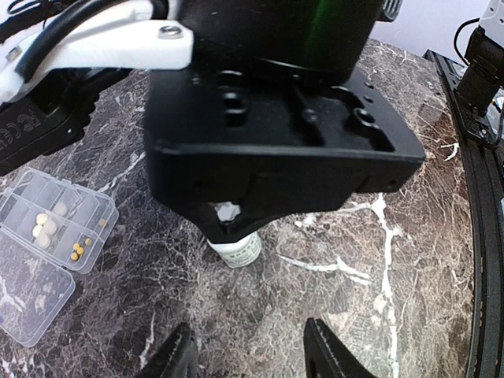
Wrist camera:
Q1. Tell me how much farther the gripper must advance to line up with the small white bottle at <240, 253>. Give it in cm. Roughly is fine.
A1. 8 cm in the pointing direction.

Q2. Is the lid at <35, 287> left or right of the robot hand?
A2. Should be left.

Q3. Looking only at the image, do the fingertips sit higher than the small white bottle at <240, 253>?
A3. No.

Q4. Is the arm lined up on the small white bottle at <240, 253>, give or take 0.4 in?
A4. no

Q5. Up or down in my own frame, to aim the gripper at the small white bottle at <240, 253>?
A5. You'd move down.

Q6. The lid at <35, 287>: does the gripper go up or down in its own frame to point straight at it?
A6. It's down in the gripper's frame.

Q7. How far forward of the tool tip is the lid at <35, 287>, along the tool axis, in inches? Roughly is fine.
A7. That'd be 2 in.

